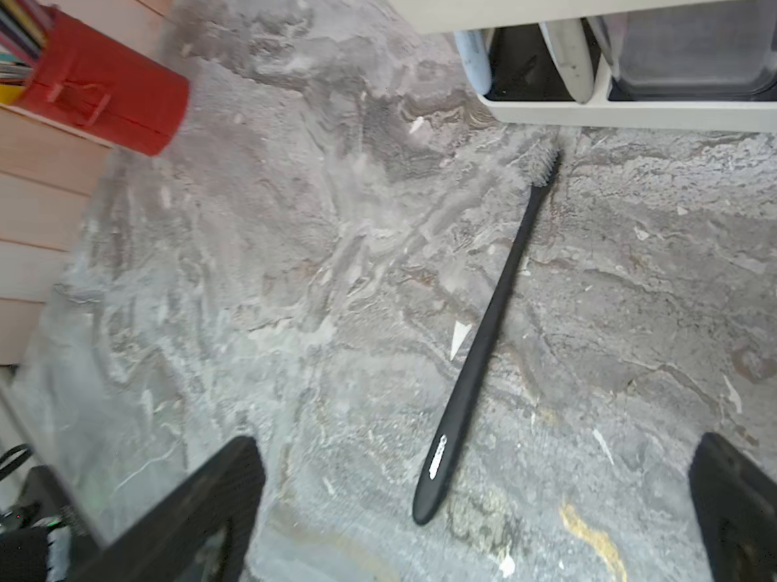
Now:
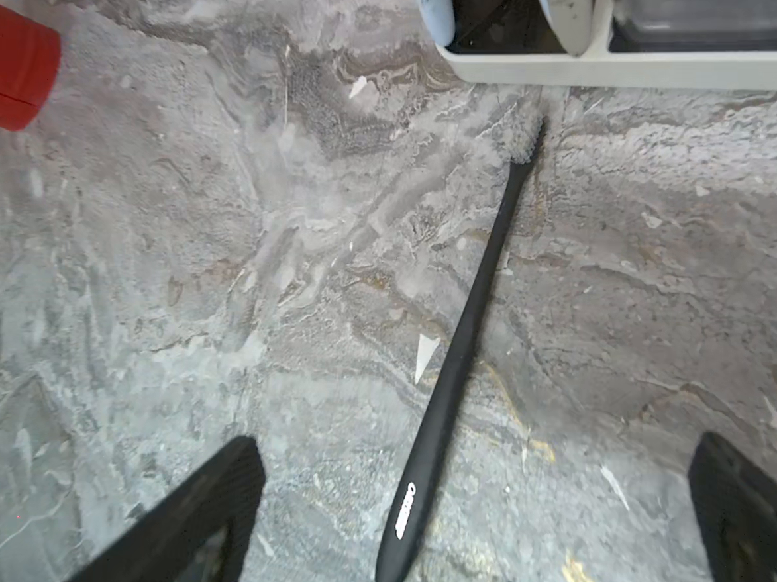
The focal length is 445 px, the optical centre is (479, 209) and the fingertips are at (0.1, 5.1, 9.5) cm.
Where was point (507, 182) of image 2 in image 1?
[529, 201]
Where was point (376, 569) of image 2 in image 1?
[413, 506]
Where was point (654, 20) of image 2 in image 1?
[641, 78]
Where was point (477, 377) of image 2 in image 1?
[499, 355]
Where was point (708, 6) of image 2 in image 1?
[683, 67]
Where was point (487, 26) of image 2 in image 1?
[517, 79]
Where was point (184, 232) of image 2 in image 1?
[277, 237]
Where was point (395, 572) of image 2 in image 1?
[427, 507]
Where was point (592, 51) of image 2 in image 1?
[595, 100]
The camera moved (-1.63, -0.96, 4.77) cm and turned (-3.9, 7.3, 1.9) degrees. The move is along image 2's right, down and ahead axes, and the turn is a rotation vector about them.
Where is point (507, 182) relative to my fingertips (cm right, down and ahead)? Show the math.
In image 1: (529, 201)
Lens distortion: small
Corrected for the turn = (529, 201) rotated by (3.9, -7.3, -1.9) degrees = (471, 170)
Parallax in x = 471 - 507 = -36 px
Pixels from centre = 471 - 479 = -8 px
Depth = (focal length × move right - pixels from centre × move ahead) / parallax = (445 × (-1.63) - (-8) × 4.77) / (-36) = (-725.35 - (-38.16)) / (-36) = -687.19 / (-36) = 19.1 cm
Right of the camera = (x - centre x) × depth / focal length = (507 - 479) × 19.1 / 445 = 1.2 cm
Down from the camera = (y - centre y) × depth / focal length = (182 - 209) × 19.1 / 445 = -1.2 cm
Offset = (right, down, depth) - fingertips = (1.2, -1.2, 19.1) - (0.1, 5.1, 9.5) = (1.1, -6.3, 9.6) cm
Between the fingers? no
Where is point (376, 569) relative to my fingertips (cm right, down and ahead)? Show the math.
In image 1: (413, 506)
Lens distortion: small
Corrected for the turn = (413, 506) rotated by (3.9, -7.3, -1.9) degrees = (367, 474)
Parallax in y = 474 - 569 = -95 px
Pixels from centre = 474 - 209 = 265 px
Depth = (focal length × move down - pixels from centre × move ahead) / parallax = (445 × (-0.96) - 265 × 4.77) / (-95) = (-427.2 - 1264.05) / (-95) = -1691.25 / (-95) = 17.8 cm
Right of the camera ≈ -4.1 cm
Down from the camera ≈ 13.5 cm
Offset = (right, down, depth) - fingertips = (-4.1, 13.5, 17.8) - (0.1, 5.1, 9.5) = (-4.2, 8.4, 8.3) cm
Between the fingers? no
